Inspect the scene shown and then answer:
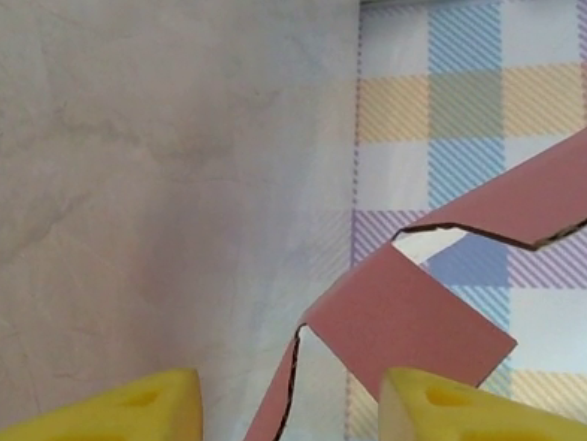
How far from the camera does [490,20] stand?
0.723 m

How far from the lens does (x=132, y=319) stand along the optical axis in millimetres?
263

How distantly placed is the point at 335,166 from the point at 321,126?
2.33 inches

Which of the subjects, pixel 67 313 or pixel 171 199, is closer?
pixel 67 313

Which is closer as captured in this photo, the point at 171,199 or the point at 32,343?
the point at 32,343

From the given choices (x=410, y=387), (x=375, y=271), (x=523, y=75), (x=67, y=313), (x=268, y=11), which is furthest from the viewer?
(x=523, y=75)

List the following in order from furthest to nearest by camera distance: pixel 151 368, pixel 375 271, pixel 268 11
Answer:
pixel 268 11, pixel 151 368, pixel 375 271

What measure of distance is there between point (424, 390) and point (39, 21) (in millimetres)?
189

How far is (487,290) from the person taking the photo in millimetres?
672

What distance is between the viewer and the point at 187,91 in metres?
0.307

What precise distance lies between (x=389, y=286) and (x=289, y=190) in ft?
1.054

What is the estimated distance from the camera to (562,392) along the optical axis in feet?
2.075

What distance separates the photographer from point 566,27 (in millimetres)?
692

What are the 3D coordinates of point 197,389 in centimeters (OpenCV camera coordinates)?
(-1.5, 2.6, 9.2)

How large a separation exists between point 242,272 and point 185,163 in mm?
96

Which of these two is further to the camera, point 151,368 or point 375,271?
point 151,368

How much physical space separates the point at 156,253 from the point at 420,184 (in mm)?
494

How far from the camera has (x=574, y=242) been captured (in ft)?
2.139

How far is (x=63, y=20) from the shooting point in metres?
0.216

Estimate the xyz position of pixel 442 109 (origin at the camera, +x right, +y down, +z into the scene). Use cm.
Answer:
(18.6, -13.8, 72.5)

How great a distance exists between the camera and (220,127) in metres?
0.343

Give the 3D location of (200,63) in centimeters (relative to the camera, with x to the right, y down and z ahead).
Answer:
(-5.1, -8.7, 32.0)

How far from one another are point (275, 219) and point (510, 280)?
355mm
